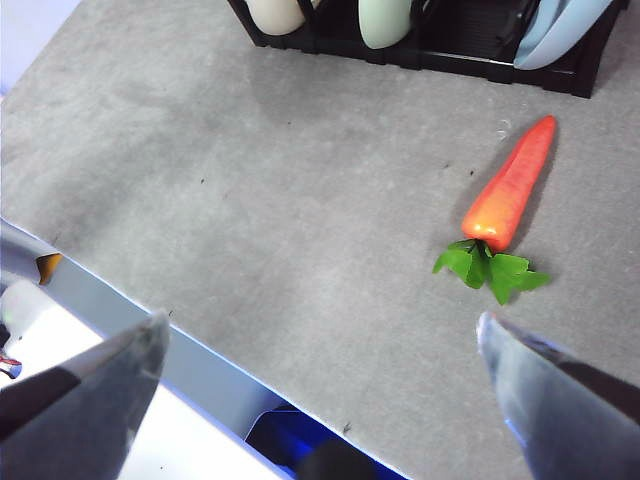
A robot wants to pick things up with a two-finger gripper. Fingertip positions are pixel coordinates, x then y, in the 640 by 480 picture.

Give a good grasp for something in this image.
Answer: [[477, 188], [541, 215]]

